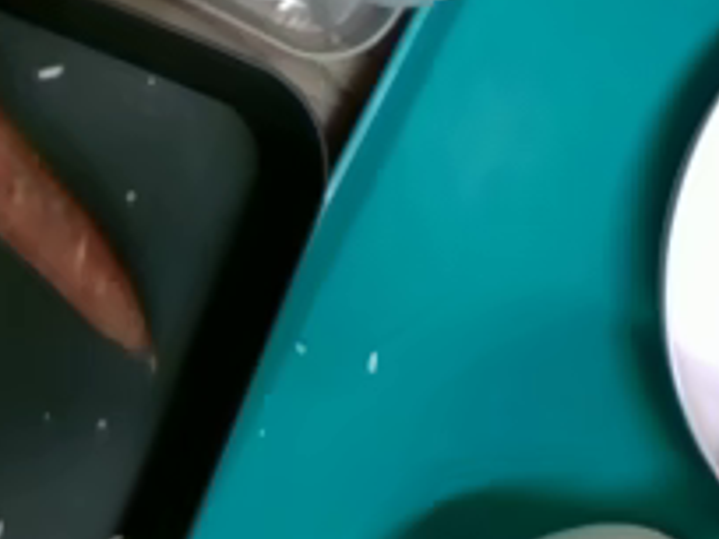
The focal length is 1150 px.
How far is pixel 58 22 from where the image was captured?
0.283 meters

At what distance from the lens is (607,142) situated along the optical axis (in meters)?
0.321

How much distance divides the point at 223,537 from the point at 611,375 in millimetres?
119

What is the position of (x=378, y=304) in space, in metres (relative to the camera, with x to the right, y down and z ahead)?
(0.006, 0.009, 0.314)

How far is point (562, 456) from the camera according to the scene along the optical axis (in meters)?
0.334

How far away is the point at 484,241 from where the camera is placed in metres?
0.318

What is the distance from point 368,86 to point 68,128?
0.076 m

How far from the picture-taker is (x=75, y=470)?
0.302 m

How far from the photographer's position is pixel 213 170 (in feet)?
0.973

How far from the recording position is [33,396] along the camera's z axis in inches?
11.70

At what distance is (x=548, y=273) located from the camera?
324mm

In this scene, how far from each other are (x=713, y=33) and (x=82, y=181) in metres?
0.179

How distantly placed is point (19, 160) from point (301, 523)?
123 millimetres

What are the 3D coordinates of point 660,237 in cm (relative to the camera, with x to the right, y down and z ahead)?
(8.8, -0.9, 32.8)

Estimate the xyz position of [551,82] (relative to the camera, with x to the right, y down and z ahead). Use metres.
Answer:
(0.054, -0.052, 0.315)

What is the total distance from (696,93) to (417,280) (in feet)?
0.324

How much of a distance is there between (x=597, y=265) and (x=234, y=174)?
0.351 feet

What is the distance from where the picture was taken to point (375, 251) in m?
0.312
